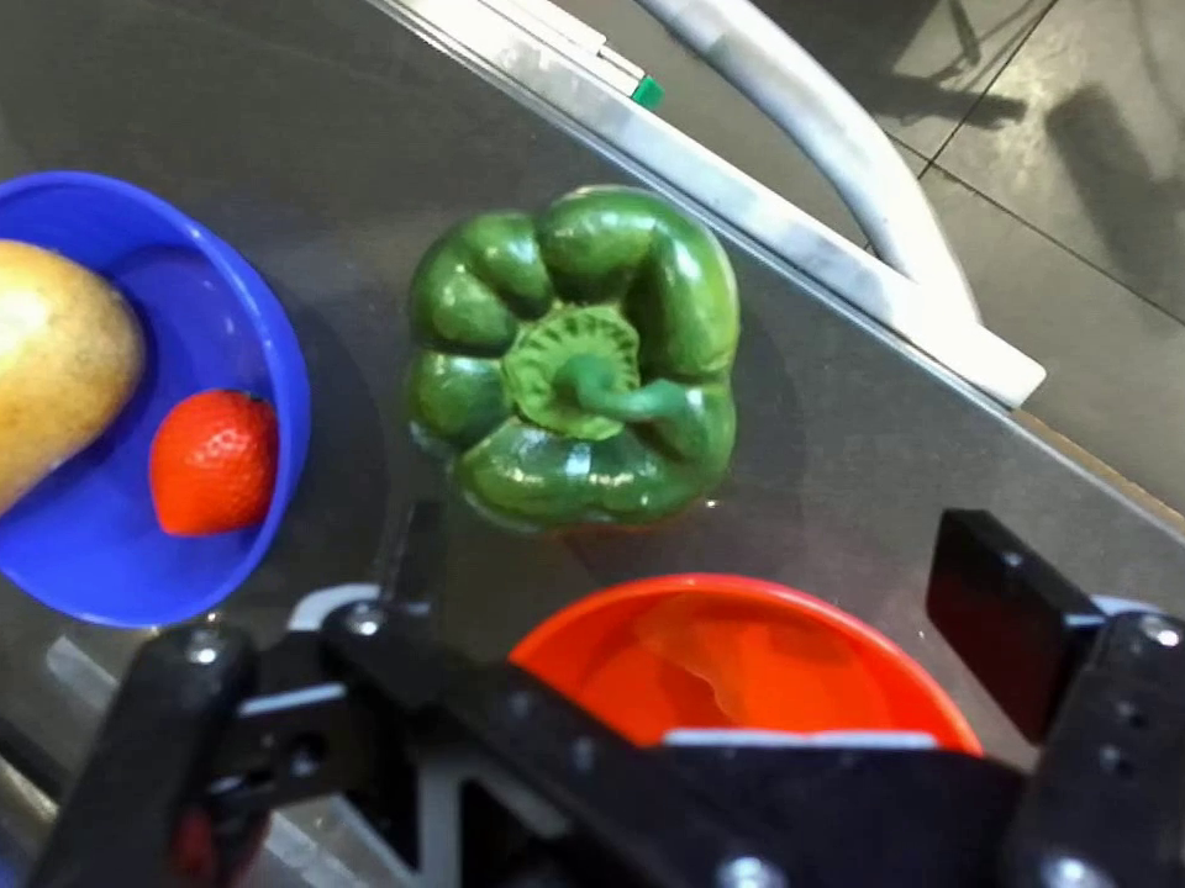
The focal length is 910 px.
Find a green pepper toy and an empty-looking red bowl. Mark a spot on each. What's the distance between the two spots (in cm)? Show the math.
Green pepper toy: at (573, 300), depth: about 18.8 cm
Empty-looking red bowl: at (689, 649), depth: about 27.7 cm
Difference in the image plane: about 10.1 cm
Depth difference = 27.7 - 18.8 = 8.9 cm
Straight-line distance = sqrt(difference in the image plane^2 + depth difference^2) = sqrt(10.1^2 + 8.9^2) = 13.5 cm
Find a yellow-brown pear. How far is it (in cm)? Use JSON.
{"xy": [9, 337], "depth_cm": 25.0}
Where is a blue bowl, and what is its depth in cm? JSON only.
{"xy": [79, 546], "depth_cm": 30.9}
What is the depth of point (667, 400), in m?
0.181
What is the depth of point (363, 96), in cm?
26.8
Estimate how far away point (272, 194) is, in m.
0.284
